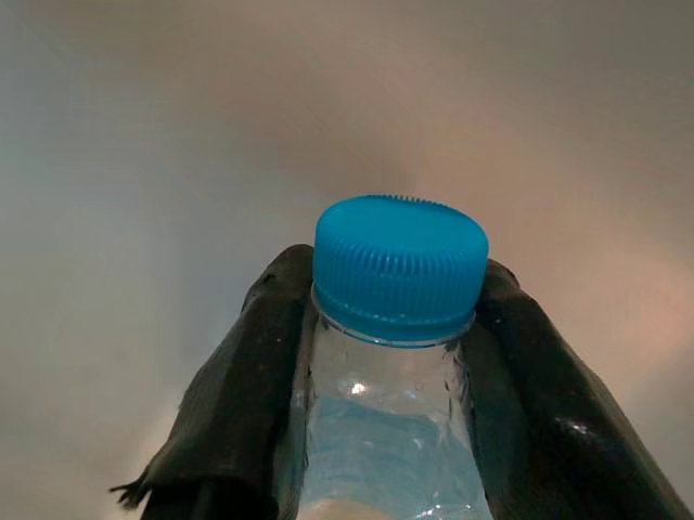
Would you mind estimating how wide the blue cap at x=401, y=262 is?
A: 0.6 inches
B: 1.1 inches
B

